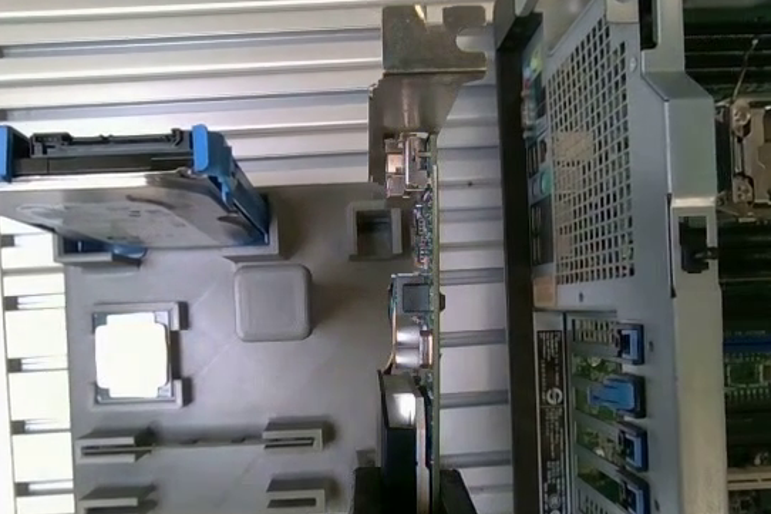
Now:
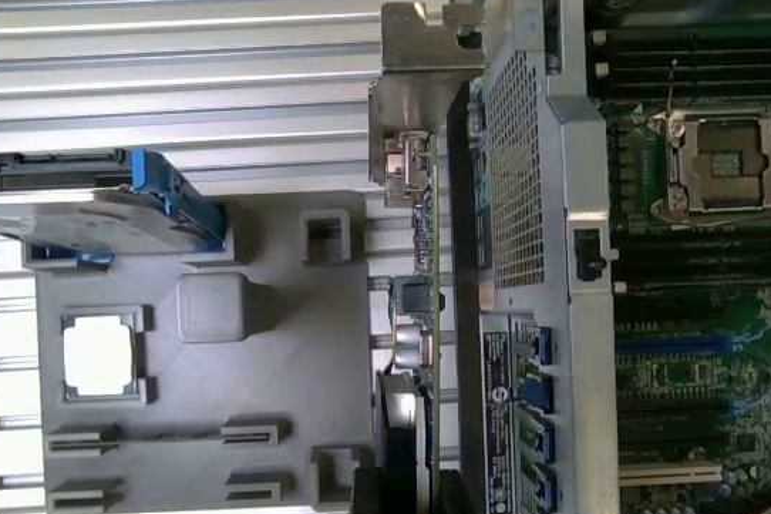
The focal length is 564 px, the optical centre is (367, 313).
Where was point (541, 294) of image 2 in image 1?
[629, 288]
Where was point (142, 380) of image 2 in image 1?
[178, 382]
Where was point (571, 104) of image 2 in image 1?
[669, 81]
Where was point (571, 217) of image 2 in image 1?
[675, 203]
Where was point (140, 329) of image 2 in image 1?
[175, 327]
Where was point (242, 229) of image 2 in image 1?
[285, 222]
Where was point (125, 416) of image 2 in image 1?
[158, 419]
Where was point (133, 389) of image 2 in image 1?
[167, 391]
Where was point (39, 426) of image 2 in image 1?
[68, 430]
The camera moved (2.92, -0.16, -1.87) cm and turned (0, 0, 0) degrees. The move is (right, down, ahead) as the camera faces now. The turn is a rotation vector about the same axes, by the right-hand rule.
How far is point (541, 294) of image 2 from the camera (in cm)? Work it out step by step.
Same point in image 1: (629, 288)
Lens distortion: small
With the camera's turn undone = (629, 288) rotated by (0, 0, 0) degrees = (629, 288)
Disparity in x = 629 - 541 = 88 px
Pixels from centre = 629 - 367 = 262 px
Depth = (focal length × move right - pixels from centre × move ahead) / disparity = (564 × 2.92 - 262 × (-1.87)) / 88 = (1646.88 - (-489.94)) / 88 = 2136.82 / 88 = 24.3 cm
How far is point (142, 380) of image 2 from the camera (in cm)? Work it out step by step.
Same point in image 1: (178, 382)
Lens distortion: small
With the camera's turn undone = (178, 382) rotated by (0, 0, 0) degrees = (178, 382)
Disparity in x = 178 - 142 = 36 px
Pixels from centre = 178 - 367 = -189 px
Depth = (focal length × move right - pixels from centre × move ahead) / disparity = (564 × 2.92 - (-189) × (-1.87)) / 36 = (1646.88 - 353.43) / 36 = 1293.45 / 36 = 35.9 cm
